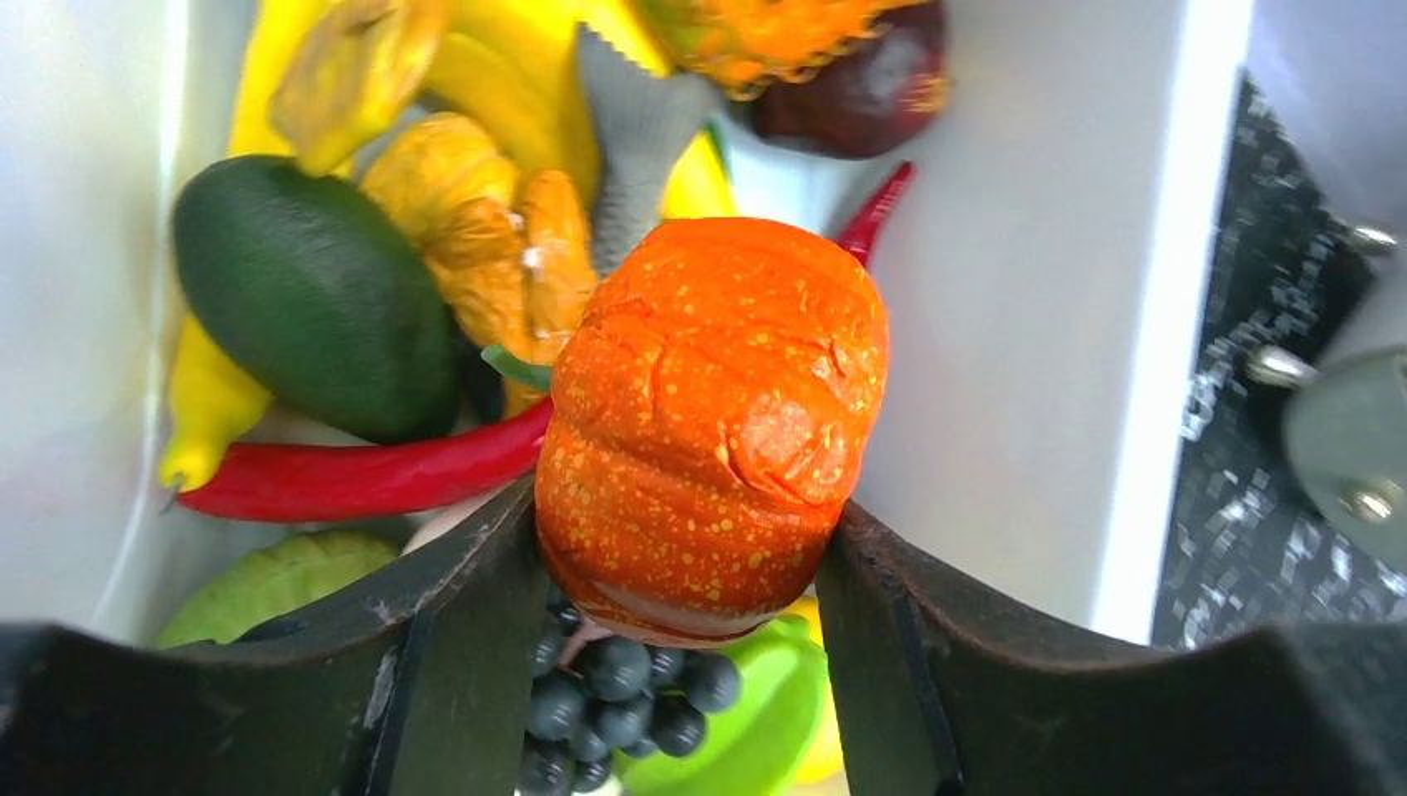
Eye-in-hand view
Find the true width of the orange pumpkin seen at (720,372). Give it in cm. No need to be exact.
5 cm.
Need to know how long the orange pumpkin seen at (720,372) is before moving on. Give it in cm. No need to be exact.
7 cm.
Which is further off, the avocado seen at (314,299) or the grey fish seen at (652,111)?
The grey fish.
how far is it the avocado seen at (314,299) to the grey fish seen at (652,111)
Give it in cm. No need to be exact.
12 cm.
